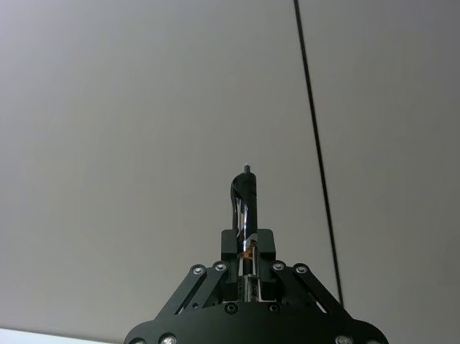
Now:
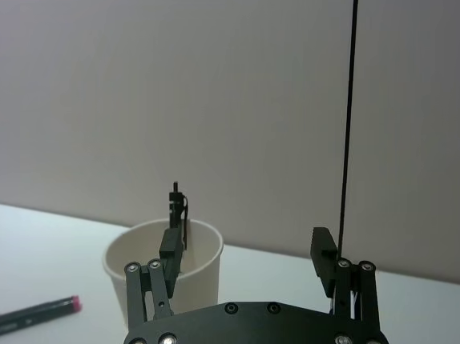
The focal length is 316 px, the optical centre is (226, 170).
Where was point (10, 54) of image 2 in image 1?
[4, 182]
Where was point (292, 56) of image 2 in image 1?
[265, 166]
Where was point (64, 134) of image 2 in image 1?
[57, 253]
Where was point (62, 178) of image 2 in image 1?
[58, 296]
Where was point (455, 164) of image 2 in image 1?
[454, 260]
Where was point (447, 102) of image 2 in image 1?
[428, 198]
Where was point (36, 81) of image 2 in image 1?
[28, 204]
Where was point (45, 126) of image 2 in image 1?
[39, 247]
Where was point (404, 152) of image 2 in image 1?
[396, 251]
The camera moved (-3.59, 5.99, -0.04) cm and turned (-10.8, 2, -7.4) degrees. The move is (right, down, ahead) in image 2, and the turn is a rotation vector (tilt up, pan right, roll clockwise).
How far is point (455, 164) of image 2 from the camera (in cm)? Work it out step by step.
Match in image 1: (454, 260)
Lens distortion: small
Corrected for the turn = (454, 260) rotated by (10.8, -2, 7.4) degrees = (420, 223)
Disparity in y = 223 - 164 = 59 px
Pixels from centre = 223 - 170 = 53 px
Depth = (focal length * move down - pixels from centre * move ahead) / disparity = (316 * 5.99 - 53 * (-0.04)) / 59 = (1892.84 - (-2.12)) / 59 = 1894.96 / 59 = 32.1 cm
